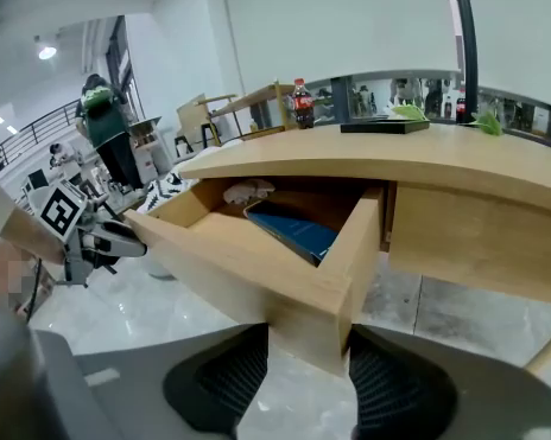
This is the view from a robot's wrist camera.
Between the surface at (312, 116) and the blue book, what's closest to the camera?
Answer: The blue book
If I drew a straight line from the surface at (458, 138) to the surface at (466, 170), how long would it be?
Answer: Approximately 16.7 cm
